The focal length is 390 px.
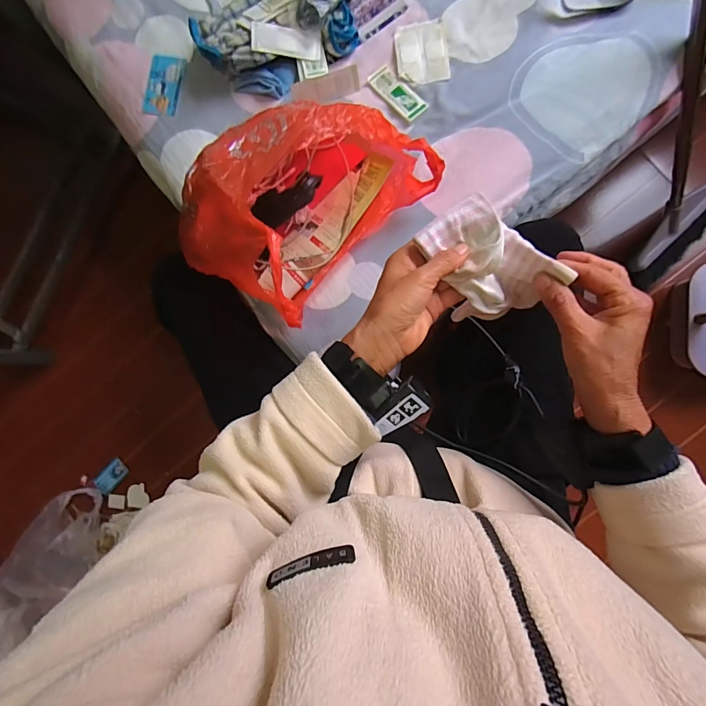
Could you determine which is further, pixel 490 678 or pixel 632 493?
pixel 632 493

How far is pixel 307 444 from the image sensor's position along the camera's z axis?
0.303 meters

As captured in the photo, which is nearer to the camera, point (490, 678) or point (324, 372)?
point (490, 678)

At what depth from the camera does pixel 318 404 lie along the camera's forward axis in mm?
303

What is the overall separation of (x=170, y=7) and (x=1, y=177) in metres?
0.958

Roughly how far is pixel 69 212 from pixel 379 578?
1030 mm

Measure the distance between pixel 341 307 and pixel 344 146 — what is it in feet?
0.687

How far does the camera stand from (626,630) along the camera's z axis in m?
0.172

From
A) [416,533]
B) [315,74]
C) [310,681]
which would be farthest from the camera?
[315,74]

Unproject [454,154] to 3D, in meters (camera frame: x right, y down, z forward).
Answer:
(0.127, -0.247, 0.489)

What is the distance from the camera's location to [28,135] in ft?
3.666

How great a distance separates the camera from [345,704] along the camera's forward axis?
12.5cm

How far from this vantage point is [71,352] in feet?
3.166

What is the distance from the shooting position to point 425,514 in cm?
21.9

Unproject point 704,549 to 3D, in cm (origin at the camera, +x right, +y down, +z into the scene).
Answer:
(24.9, 13.9, 27.9)

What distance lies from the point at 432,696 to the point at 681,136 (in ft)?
2.484

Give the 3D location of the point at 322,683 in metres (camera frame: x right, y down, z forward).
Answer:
(-0.010, 0.107, 0.128)

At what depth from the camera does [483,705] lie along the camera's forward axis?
0.135 m

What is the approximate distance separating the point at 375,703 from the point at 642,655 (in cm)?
11.9

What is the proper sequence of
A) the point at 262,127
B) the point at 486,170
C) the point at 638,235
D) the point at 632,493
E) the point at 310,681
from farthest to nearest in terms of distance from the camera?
the point at 638,235 > the point at 486,170 > the point at 262,127 > the point at 632,493 > the point at 310,681

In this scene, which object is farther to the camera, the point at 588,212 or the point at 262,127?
the point at 588,212

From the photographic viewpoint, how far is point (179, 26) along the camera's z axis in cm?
55.0

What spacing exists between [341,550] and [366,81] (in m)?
0.567
